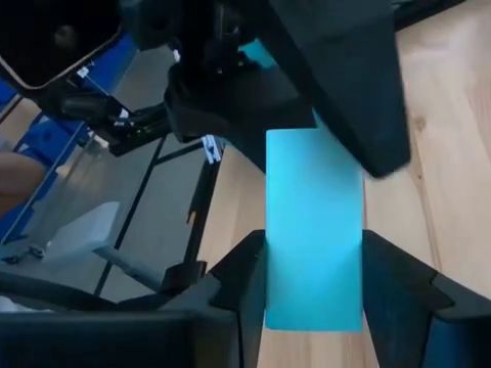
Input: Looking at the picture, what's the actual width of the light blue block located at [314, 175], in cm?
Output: 2.8 cm
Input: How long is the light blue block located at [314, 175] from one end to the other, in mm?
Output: 60 mm
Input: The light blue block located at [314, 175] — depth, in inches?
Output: 3.9 in
